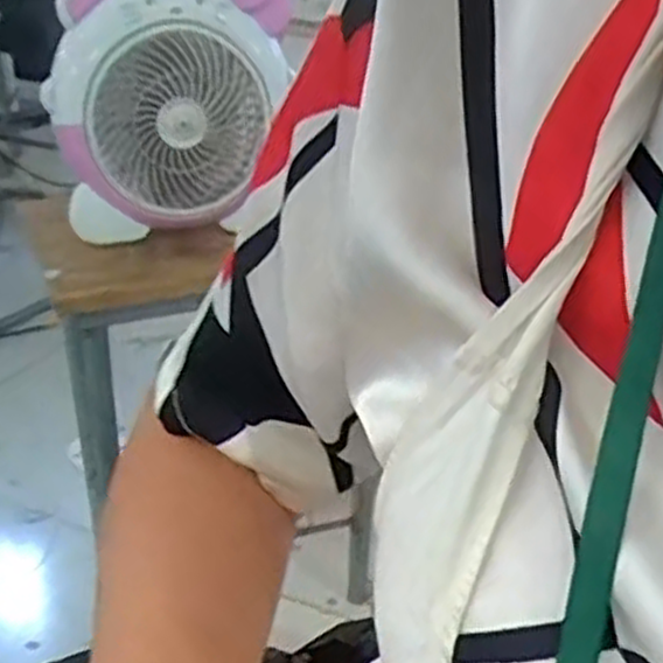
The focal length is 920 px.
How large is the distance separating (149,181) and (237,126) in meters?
0.108

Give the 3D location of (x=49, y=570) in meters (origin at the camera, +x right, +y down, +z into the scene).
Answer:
(-0.406, 0.344, 1.297)

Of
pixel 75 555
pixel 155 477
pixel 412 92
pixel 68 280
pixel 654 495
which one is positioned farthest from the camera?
pixel 75 555

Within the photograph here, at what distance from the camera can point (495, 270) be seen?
0.789 ft

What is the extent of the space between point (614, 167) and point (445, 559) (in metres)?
0.107

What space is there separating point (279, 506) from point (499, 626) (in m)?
0.161

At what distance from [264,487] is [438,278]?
17.1 centimetres

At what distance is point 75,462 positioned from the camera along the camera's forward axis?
1543 mm

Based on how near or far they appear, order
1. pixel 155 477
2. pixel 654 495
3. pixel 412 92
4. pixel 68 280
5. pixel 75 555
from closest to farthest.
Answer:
pixel 654 495 → pixel 412 92 → pixel 155 477 → pixel 68 280 → pixel 75 555

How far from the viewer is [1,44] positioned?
1839mm

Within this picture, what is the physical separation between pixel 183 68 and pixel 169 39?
0.039 m

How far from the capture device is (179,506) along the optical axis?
0.364 m

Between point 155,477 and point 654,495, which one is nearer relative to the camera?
point 654,495

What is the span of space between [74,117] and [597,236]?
81.2 cm

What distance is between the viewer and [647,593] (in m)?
0.204

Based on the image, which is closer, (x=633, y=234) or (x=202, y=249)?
(x=633, y=234)

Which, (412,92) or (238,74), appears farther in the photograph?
(238,74)

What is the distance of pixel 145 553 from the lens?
0.351 meters

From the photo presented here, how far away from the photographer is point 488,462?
0.228 metres

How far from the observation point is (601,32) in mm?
217

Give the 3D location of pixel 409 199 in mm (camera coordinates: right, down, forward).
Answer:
(20, -35, 244)

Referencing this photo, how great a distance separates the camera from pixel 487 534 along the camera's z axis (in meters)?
0.233

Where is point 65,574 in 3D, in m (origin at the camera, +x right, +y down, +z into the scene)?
(-0.389, 0.357, 1.320)
